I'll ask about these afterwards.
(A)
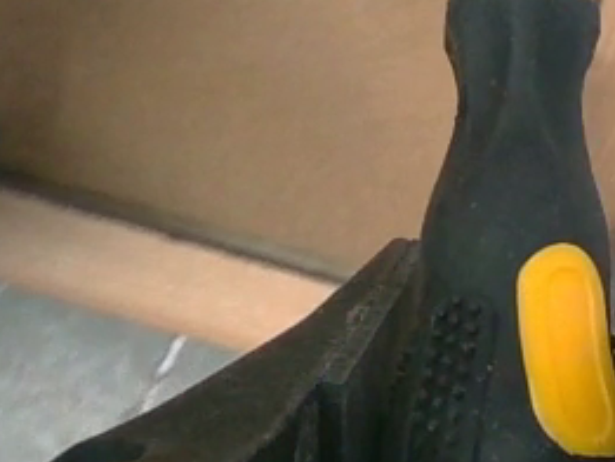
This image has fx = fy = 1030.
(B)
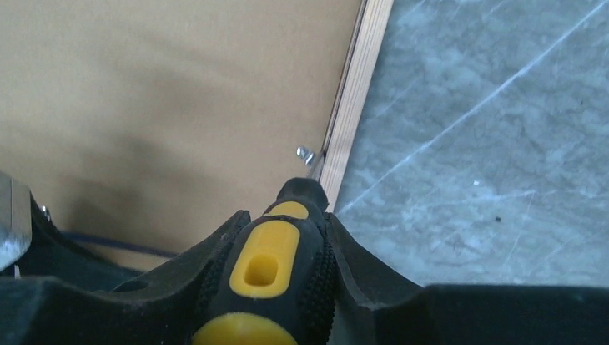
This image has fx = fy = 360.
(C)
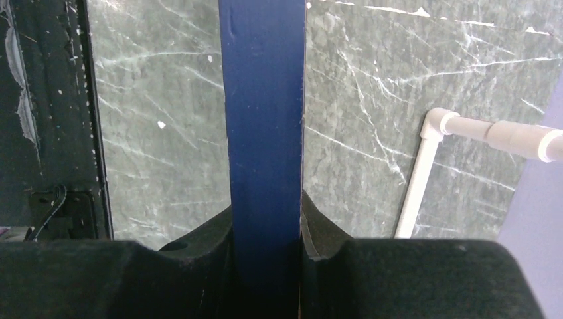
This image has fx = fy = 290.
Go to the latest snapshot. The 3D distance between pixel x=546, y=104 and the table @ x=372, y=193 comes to 13.5 in.
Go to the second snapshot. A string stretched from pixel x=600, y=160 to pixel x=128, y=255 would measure 14.1 in.
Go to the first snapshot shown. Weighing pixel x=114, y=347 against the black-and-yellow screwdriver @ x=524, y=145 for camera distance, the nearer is the black-and-yellow screwdriver @ x=524, y=145.
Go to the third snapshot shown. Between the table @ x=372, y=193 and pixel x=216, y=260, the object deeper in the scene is the table @ x=372, y=193.
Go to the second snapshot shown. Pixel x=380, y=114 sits 9.9 in from the camera.
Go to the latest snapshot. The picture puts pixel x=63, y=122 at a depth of 13.8 in.
